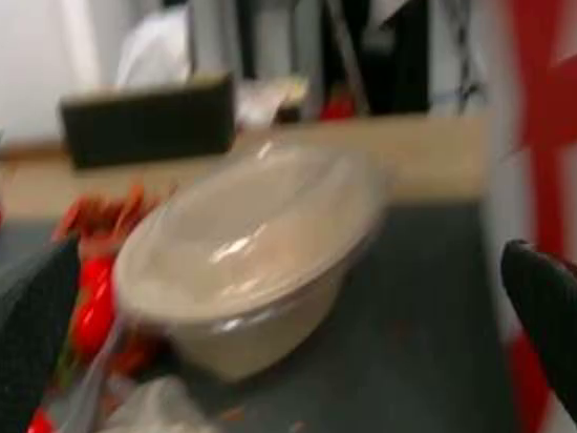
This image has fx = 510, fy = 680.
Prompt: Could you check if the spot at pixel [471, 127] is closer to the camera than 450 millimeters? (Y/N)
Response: N

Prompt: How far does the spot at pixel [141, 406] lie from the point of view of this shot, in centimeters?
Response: 22.4

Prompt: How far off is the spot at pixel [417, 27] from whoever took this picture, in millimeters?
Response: 2380

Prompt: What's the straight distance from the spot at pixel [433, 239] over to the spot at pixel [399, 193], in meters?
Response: 0.085

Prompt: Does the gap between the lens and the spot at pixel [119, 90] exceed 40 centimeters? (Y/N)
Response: Y

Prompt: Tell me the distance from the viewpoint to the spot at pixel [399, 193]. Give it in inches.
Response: 20.7

